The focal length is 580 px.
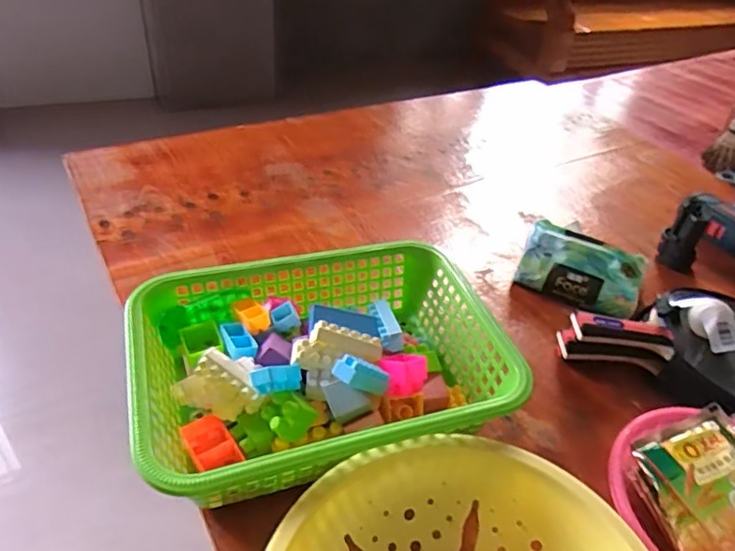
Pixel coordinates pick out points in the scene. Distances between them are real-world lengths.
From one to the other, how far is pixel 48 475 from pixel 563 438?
3.085 ft

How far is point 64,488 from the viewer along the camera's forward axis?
1.04 metres

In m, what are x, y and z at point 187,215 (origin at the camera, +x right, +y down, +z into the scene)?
(-0.225, -0.074, 0.735)

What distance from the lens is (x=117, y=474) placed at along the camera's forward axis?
106.1 cm

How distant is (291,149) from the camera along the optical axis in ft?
2.90

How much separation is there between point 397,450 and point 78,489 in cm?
86.2

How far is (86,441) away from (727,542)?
40.61 inches

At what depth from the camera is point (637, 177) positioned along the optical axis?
0.93 metres

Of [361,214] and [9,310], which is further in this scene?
[9,310]

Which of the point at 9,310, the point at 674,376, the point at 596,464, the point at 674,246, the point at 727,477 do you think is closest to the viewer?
the point at 727,477

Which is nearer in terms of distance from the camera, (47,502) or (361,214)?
(361,214)

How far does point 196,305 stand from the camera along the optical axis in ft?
1.74

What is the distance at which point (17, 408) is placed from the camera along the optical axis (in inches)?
44.18

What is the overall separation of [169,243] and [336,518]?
0.41 meters

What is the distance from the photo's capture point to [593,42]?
2258 mm

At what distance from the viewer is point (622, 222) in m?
0.81

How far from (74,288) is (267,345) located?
117.1cm

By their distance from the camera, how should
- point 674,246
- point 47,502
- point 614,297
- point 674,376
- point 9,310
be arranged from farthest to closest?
point 9,310 → point 47,502 → point 674,246 → point 614,297 → point 674,376

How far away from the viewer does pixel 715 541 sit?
390 mm

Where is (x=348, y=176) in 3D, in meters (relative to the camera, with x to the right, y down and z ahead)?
(-0.027, -0.143, 0.843)

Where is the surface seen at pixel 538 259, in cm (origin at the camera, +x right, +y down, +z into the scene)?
(19.5, -1.9, 65.6)

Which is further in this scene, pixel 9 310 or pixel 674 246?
pixel 9 310

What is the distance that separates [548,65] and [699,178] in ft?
5.03
